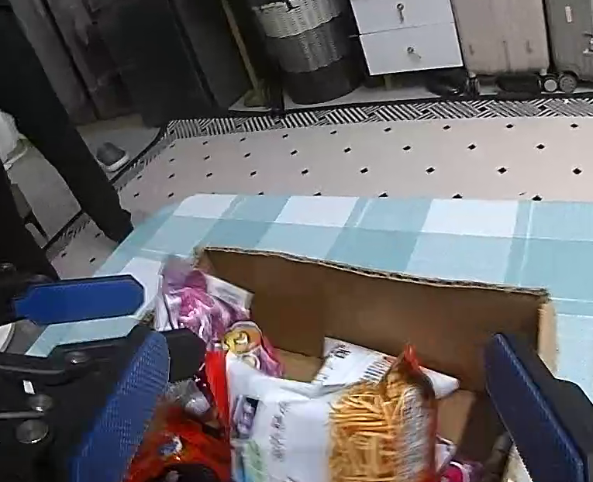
**Question:** Relative to the camera, is the spot at pixel (591, 326) nearer than the spot at pixel (202, 36)?
1. No
2. Yes
**Answer:** 2

**Question:** Would you say the spot at pixel (63, 452) is behind the spot at pixel (563, 166), depth-wise, from the camera's view?
1. Yes
2. No
**Answer:** 2

**Question:** Depth of the spot at pixel (94, 43) from the viewer?
1. 1.12 m
2. 2.37 m
3. 1.62 m
4. 0.77 m
**Answer:** 2

**Question:** How far from the camera would you say the spot at pixel (311, 175) is?
1. 0.16 m
2. 1.60 m
3. 0.35 m
4. 0.75 m
**Answer:** 2

**Question:** Distance between the spot at pixel (591, 326) and the spot at pixel (242, 233) please
1. 0.19 m
2. 0.35 m
3. 0.11 m
4. 0.06 m
**Answer:** 2

**Question:** Depth estimate for the spot at pixel (242, 233), please.
1. 0.24 m
2. 0.50 m
**Answer:** 2

**Question:** What's the as-the-crow-flies distance from the spot at pixel (563, 166) to the spot at pixel (63, 452)?
1. 1.42 m
2. 2.47 m
**Answer:** 1

